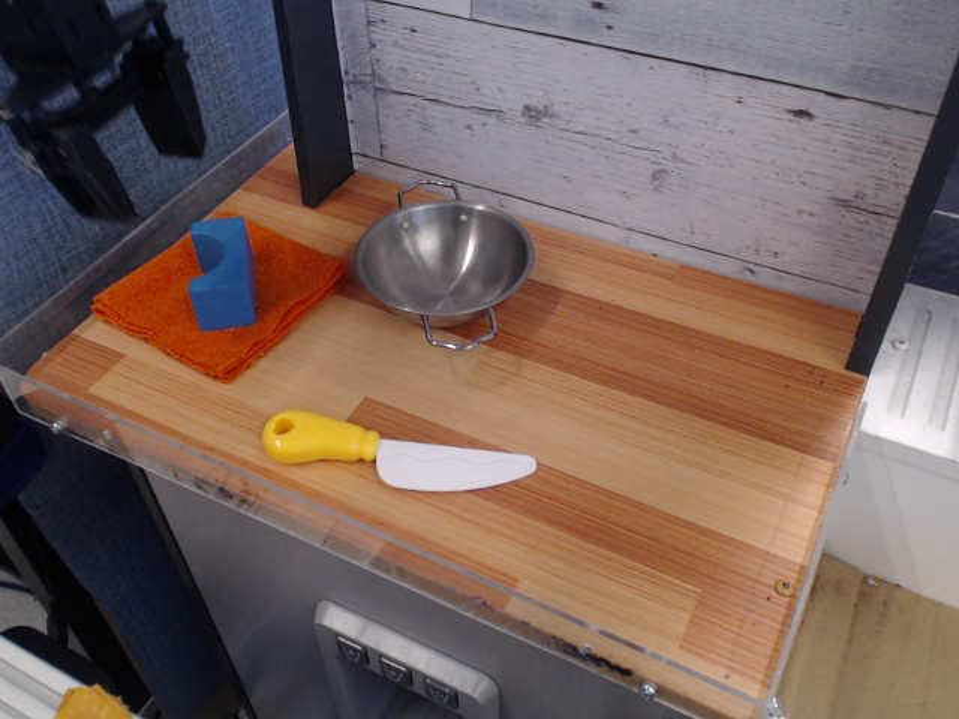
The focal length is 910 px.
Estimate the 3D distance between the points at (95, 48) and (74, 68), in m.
0.012
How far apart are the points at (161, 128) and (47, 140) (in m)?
0.074
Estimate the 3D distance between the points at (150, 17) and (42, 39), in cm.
5.2
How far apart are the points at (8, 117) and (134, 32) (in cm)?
7.2
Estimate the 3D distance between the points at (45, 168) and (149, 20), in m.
0.085
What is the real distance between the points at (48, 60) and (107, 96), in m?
0.026
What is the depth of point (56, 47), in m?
0.372
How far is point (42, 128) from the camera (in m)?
0.371
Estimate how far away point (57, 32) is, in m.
0.365
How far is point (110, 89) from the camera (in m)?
0.402
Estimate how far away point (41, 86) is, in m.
0.370
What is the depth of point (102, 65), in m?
0.382
